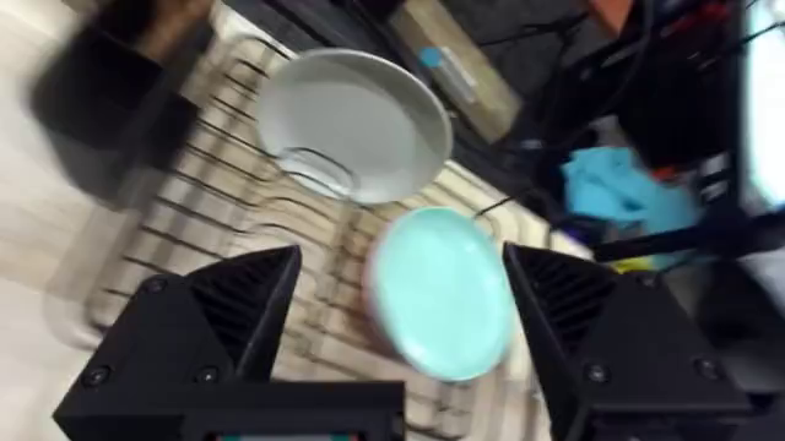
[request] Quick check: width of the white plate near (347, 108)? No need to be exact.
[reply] 17 centimetres
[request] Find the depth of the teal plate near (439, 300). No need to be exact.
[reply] 47 centimetres
